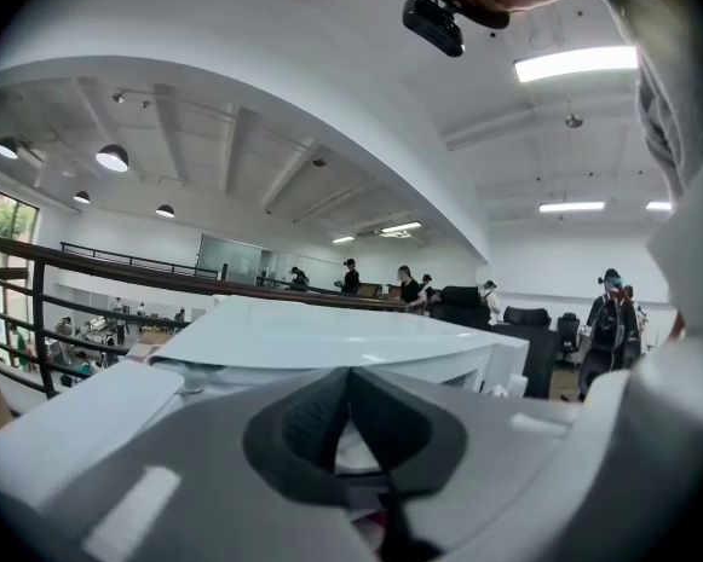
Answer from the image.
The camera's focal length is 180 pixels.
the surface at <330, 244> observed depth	6.3 m
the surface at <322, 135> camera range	1.1 m
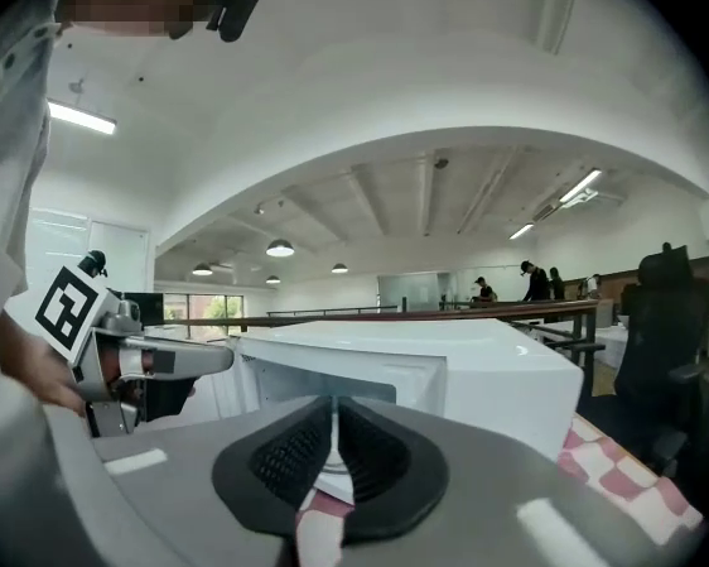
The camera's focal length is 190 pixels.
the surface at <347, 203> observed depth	4.6 m
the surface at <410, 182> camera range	3.9 m
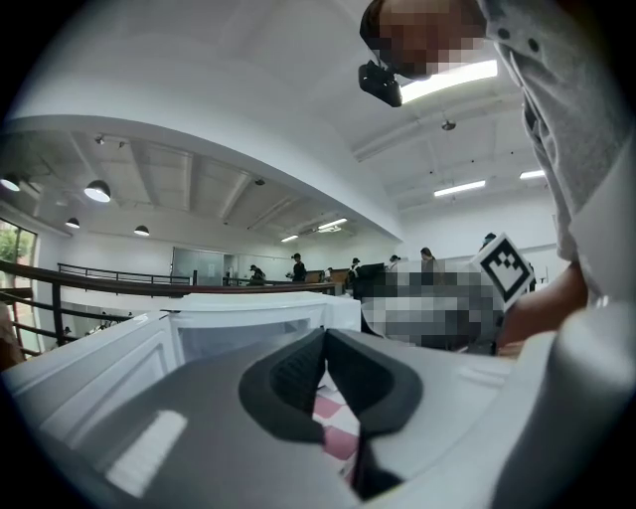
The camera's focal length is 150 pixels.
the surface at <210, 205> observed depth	4.6 m
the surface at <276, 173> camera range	1.4 m
